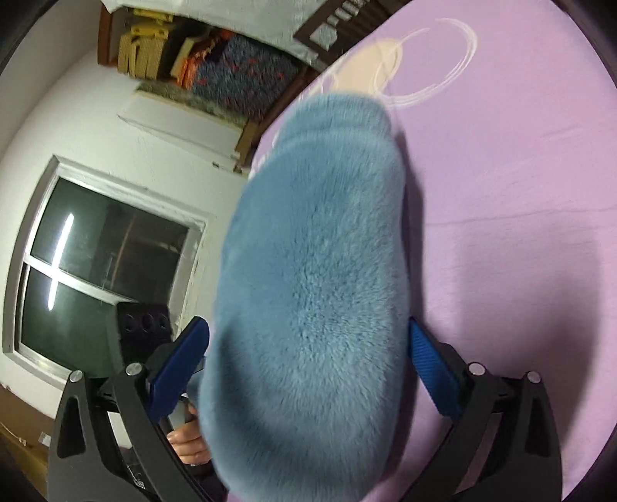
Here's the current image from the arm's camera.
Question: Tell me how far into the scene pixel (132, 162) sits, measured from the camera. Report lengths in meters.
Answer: about 0.932 m

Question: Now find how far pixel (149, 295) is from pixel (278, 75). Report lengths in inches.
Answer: about 51.7 in

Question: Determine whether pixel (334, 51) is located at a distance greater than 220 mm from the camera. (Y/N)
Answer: Y

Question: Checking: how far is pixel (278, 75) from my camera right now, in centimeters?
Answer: about 93.6 cm

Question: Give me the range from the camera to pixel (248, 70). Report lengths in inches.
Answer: about 35.9 in

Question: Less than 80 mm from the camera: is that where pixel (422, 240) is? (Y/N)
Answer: N

